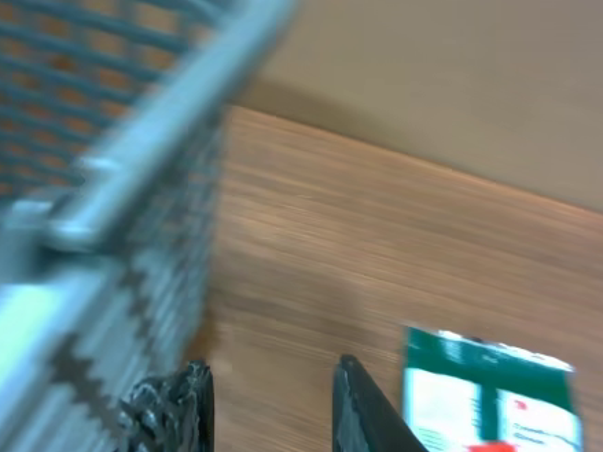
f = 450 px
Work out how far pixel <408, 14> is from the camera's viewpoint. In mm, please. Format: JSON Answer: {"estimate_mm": 416}
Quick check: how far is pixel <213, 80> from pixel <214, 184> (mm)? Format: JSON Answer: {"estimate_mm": 107}
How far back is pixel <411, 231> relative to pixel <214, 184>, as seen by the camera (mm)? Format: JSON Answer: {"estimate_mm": 209}
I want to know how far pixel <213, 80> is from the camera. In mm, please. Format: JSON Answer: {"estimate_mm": 158}
